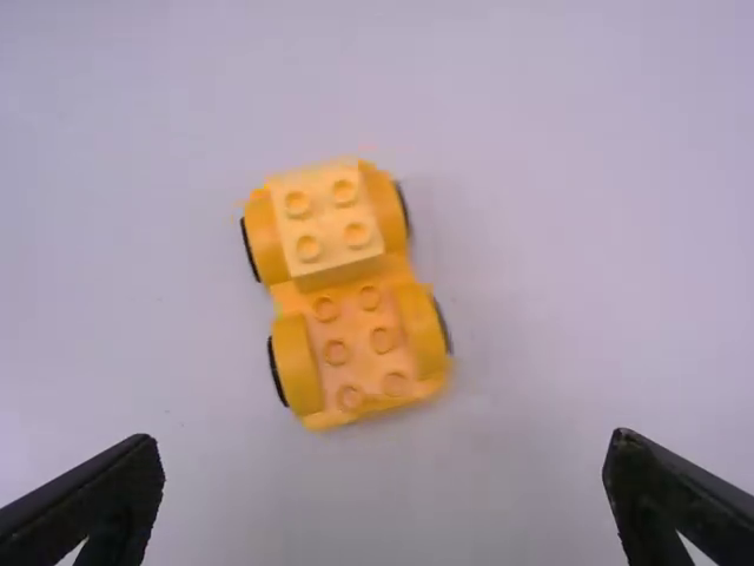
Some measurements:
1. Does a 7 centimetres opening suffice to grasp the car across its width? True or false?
True.
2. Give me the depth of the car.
15.9 centimetres.
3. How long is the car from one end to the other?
8.8 centimetres.
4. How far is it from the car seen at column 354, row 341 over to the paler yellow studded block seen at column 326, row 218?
4.2 centimetres.
